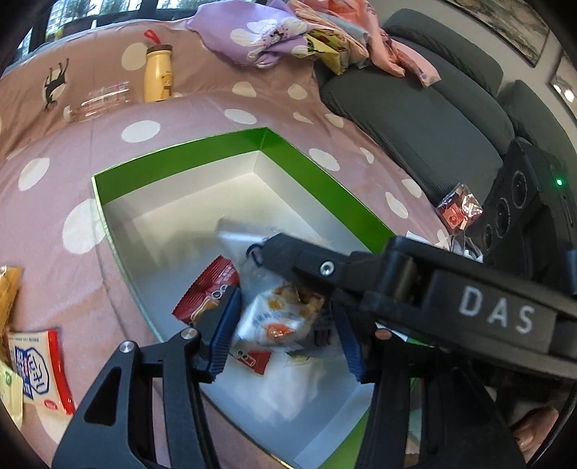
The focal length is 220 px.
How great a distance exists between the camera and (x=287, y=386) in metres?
0.147

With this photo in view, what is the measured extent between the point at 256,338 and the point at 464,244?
0.640m

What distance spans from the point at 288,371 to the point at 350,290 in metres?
0.131

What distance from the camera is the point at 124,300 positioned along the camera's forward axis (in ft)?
0.457

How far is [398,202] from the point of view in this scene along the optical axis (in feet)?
1.415

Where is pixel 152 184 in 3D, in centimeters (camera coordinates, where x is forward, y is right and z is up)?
(17.6, -12.8, 4.8)

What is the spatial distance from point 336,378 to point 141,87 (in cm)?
58.5

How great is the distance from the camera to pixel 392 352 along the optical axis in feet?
0.206

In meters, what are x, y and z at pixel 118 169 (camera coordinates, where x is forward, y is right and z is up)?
(0.134, -0.138, 0.054)

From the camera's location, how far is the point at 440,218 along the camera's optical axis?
489mm

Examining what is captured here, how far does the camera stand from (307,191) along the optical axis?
0.242m

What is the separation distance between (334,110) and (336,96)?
0.180 ft

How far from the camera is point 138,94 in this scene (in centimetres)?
31.2

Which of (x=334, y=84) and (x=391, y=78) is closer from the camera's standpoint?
(x=391, y=78)

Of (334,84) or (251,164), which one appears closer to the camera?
(251,164)

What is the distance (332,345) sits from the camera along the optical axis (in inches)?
4.22

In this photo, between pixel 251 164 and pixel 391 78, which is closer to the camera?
pixel 251 164
